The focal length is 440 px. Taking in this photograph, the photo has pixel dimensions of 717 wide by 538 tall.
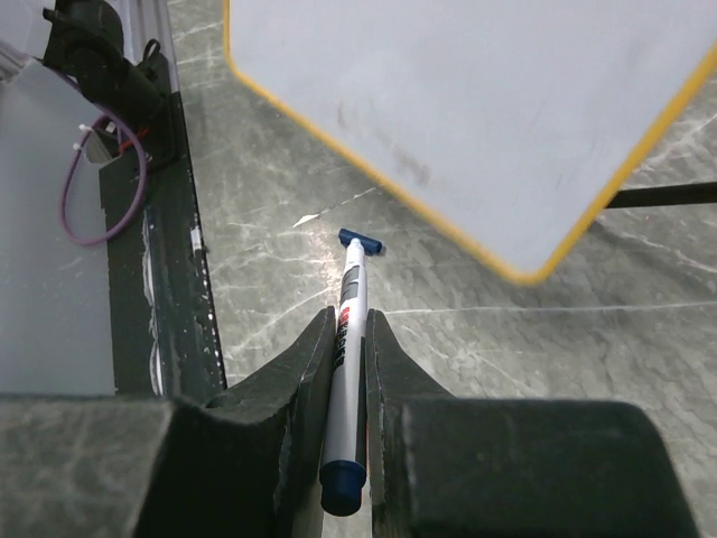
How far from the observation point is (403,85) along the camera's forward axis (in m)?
0.26

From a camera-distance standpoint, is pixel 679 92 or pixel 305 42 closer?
pixel 679 92

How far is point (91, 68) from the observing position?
0.46 m

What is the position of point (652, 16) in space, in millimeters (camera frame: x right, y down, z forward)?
(115, -101, 175)

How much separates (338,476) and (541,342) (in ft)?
0.91

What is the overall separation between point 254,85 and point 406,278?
0.644 feet

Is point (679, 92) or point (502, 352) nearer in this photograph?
point (679, 92)

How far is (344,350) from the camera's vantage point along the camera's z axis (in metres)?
0.13

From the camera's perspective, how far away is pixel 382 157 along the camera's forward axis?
284mm

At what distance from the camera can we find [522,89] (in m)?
0.21

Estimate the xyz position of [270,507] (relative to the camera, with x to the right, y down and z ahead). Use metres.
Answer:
(-0.014, 0.035, 0.063)

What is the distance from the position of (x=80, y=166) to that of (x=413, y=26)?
0.53 meters

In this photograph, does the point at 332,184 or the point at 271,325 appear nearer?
the point at 271,325

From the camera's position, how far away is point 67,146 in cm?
59.8

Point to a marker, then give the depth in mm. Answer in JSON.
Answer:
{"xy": [351, 325], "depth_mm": 139}

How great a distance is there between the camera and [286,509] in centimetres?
6.8

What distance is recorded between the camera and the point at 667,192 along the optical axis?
277mm
